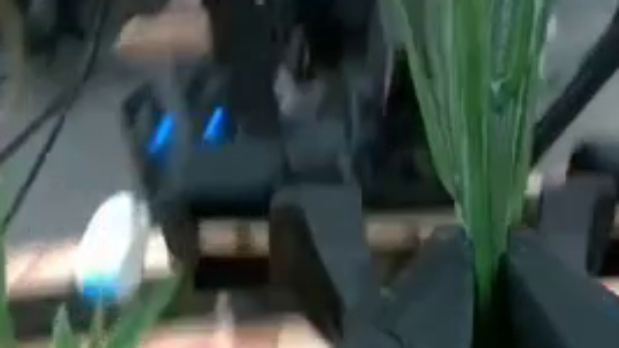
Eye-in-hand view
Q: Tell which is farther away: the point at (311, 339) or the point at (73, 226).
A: The point at (73, 226)
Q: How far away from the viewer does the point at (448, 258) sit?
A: Around 92 millimeters
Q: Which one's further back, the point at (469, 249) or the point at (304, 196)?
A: The point at (304, 196)
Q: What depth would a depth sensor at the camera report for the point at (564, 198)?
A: Around 250 millimeters
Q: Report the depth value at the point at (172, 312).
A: Around 748 millimeters
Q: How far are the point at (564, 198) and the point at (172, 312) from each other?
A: Around 555 millimeters
